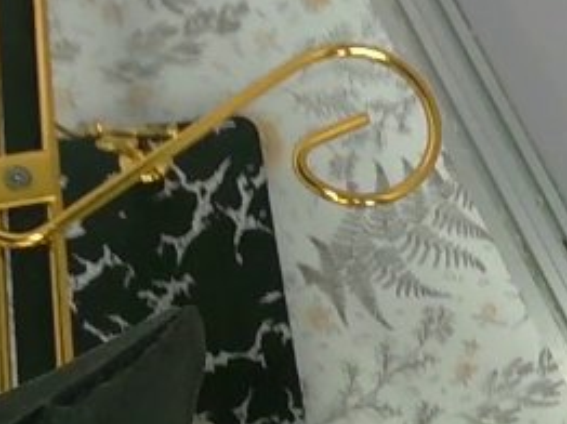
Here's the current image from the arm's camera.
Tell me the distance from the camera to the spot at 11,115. approx. 268 millimeters
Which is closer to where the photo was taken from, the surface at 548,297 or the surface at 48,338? the surface at 48,338
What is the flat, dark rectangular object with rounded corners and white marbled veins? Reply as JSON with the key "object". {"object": "clipboard"}
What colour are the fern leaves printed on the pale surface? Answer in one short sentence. The printed fern leaves are grey.
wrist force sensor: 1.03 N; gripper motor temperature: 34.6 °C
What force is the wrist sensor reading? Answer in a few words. 1.03 N
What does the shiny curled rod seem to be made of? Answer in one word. Metal
